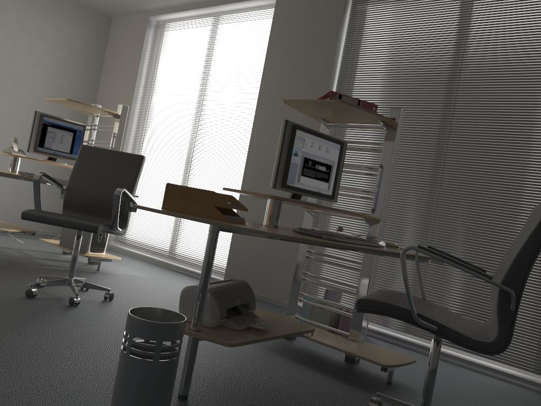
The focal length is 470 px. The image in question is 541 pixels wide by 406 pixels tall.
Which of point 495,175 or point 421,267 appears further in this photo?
point 421,267

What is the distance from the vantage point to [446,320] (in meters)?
1.81

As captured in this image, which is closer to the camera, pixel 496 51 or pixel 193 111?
pixel 496 51

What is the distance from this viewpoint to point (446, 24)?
12.1ft

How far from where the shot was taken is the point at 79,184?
337cm

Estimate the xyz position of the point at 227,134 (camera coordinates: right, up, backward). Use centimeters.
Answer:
(-45, 72, -490)

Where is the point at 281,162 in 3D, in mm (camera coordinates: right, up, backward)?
(61, 220, -2515)

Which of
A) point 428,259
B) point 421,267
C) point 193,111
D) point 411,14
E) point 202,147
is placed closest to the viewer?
point 428,259

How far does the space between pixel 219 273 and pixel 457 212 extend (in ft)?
7.77

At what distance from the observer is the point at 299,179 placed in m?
2.60

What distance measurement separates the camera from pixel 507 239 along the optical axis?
128 inches

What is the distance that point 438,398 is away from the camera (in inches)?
97.4

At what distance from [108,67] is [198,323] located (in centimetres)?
527

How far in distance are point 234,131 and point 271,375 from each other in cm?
303

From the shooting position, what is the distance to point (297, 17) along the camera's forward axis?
4478 mm

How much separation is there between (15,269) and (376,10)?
12.0 ft

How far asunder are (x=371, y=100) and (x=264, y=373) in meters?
2.53

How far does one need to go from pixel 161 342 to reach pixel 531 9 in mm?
3383

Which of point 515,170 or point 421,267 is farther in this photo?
point 421,267

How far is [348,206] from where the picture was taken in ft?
13.1

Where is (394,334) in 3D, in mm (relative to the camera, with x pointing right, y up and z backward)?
(964, -1018, -3632)

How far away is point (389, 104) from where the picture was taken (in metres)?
3.89

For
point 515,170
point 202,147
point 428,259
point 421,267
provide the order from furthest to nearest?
1. point 202,147
2. point 421,267
3. point 515,170
4. point 428,259
